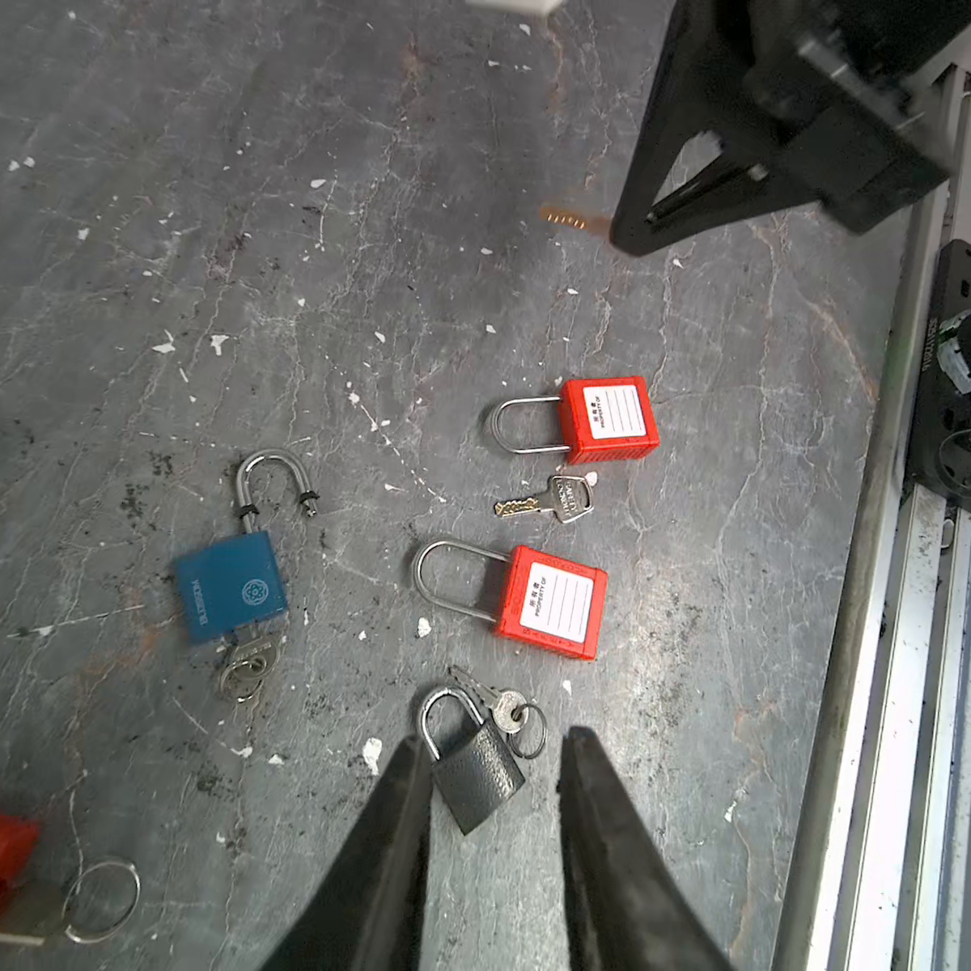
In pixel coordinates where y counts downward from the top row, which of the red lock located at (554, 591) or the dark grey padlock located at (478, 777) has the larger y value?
the dark grey padlock
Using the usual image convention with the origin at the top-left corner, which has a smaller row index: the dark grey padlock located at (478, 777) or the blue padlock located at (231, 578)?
the blue padlock
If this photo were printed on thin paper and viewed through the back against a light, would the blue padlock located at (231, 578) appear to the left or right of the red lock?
right
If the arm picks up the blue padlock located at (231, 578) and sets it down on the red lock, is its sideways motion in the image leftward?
no
